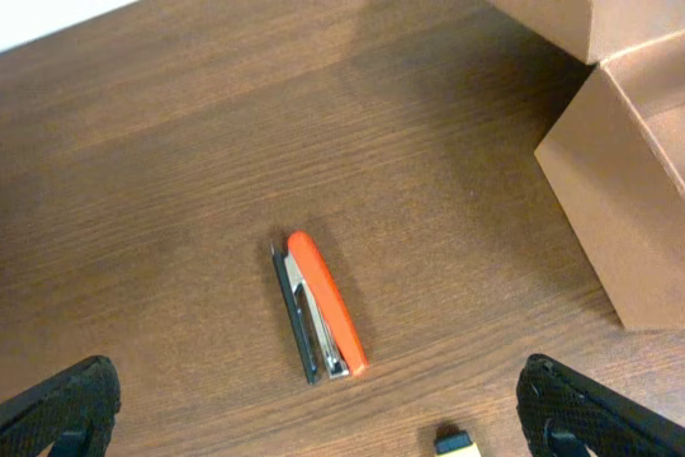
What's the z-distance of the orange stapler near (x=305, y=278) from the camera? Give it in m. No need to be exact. Approximately 0.28 metres.
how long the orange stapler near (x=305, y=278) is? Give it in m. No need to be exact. I make the orange stapler near (x=305, y=278) about 0.10 metres.
